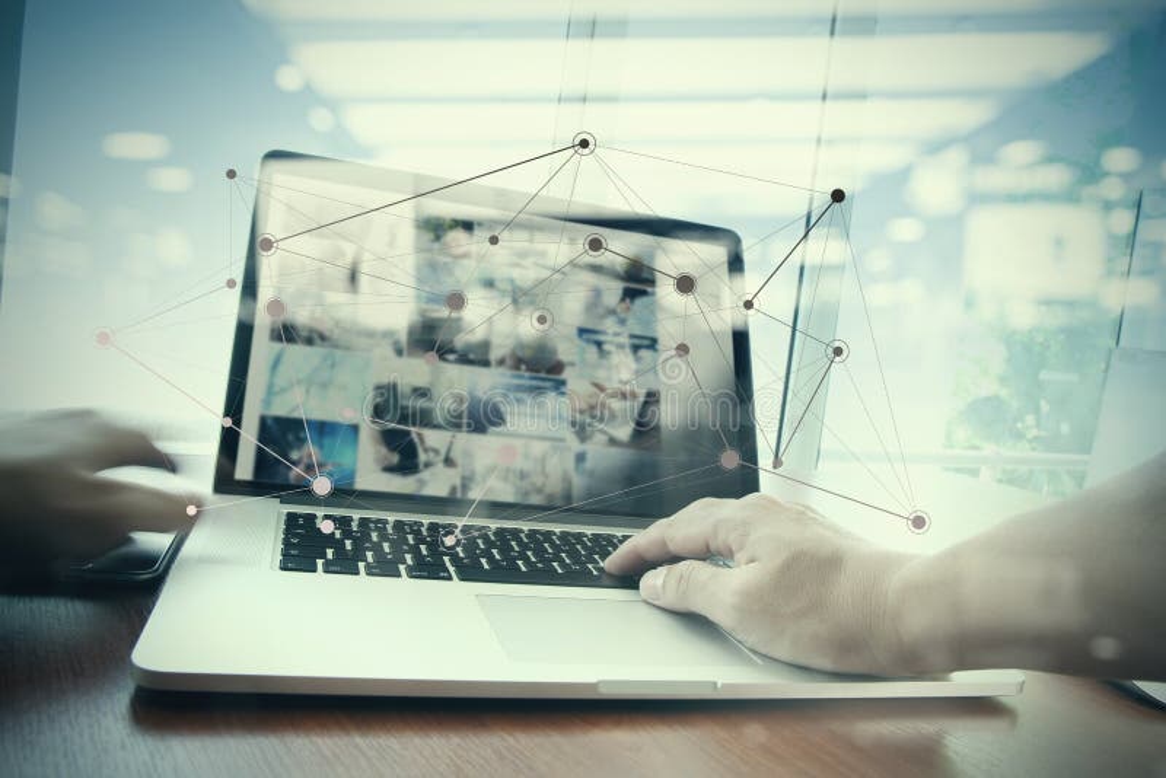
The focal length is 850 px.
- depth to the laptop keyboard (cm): 47.2
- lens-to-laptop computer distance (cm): 58.0
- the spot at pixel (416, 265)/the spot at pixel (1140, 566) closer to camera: spot at pixel (1140, 566)
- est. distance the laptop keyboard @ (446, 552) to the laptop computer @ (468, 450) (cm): 11.9
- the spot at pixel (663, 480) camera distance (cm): 63.4
